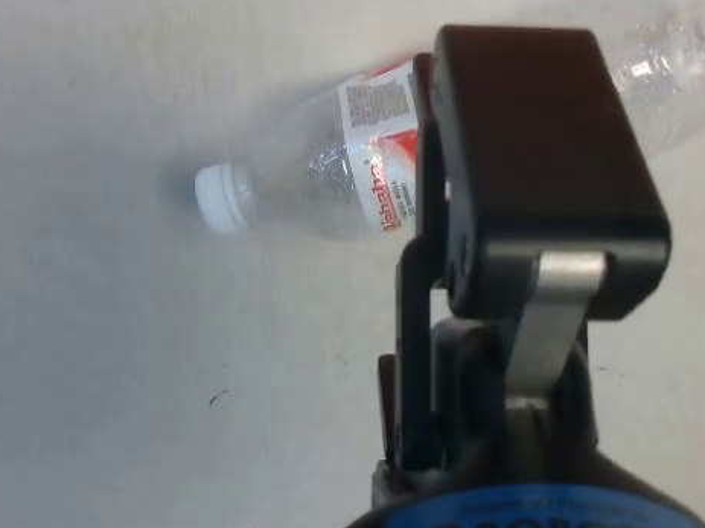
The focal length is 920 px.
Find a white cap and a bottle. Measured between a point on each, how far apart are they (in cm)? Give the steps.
White cap: at (216, 194), depth ~ 41.3 cm
Bottle: at (331, 171), depth ~ 39.0 cm
Offset across the image ~ 5.1 cm
Depth offset = 41.3 - 39.0 = 2.3 cm
Total distance = sqrt(offset across the image**2 + depth offset**2) = sqrt(5.1**2 + 2.3**2) = 5.6 cm
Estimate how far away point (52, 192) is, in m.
0.46
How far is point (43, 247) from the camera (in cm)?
47.8
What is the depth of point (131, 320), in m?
0.51
